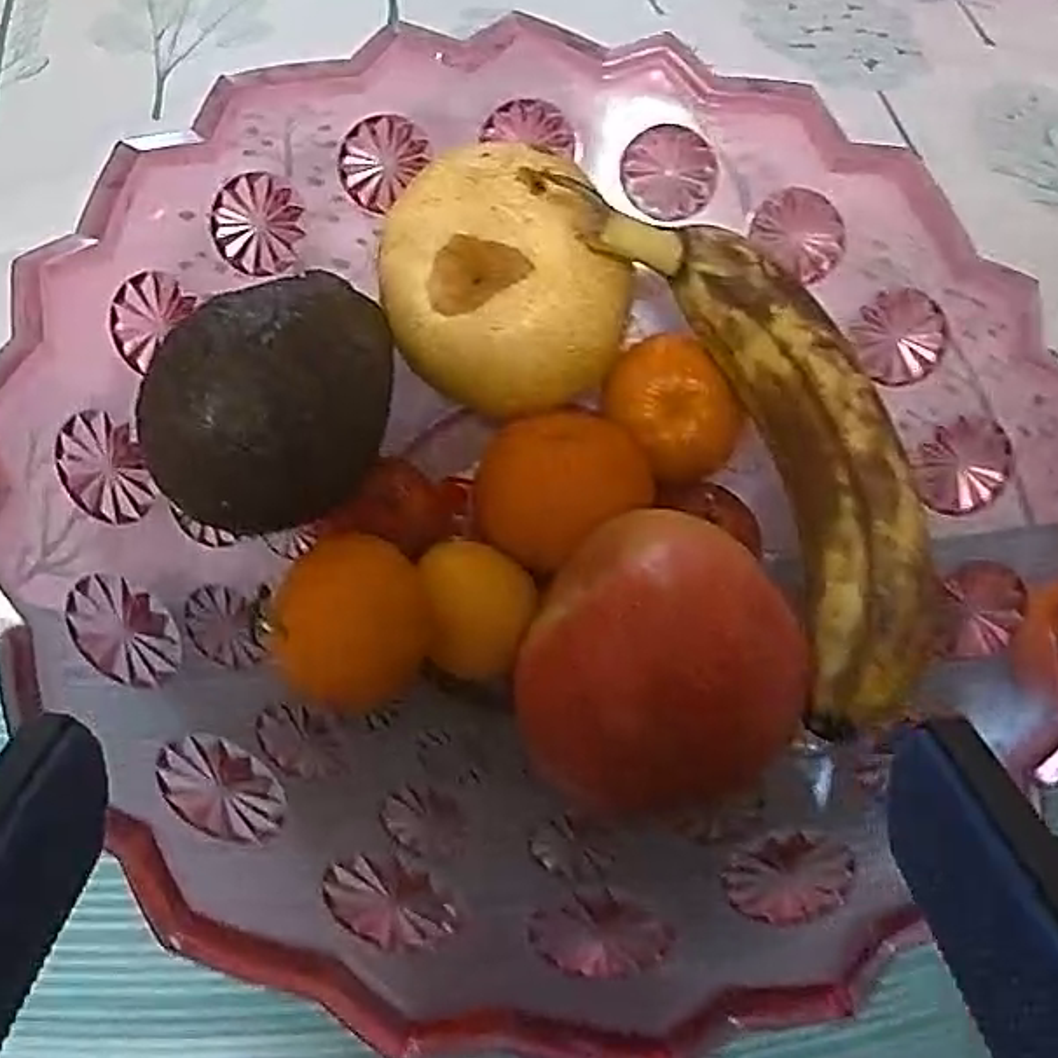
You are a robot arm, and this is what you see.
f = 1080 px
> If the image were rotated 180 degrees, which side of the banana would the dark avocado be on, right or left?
right
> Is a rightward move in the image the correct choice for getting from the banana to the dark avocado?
no
